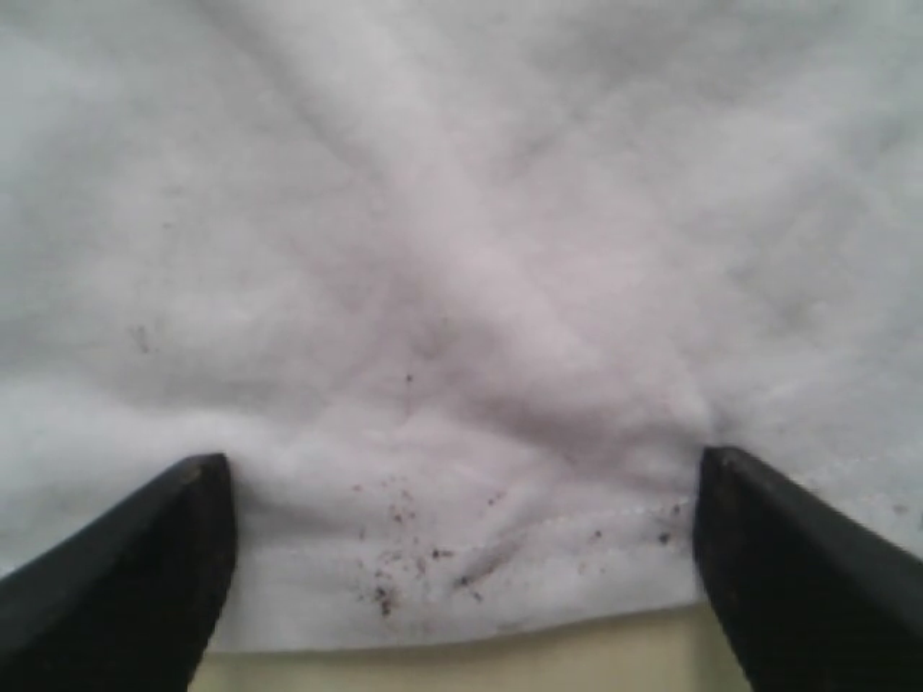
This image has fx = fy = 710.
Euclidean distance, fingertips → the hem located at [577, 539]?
about 0.020 m
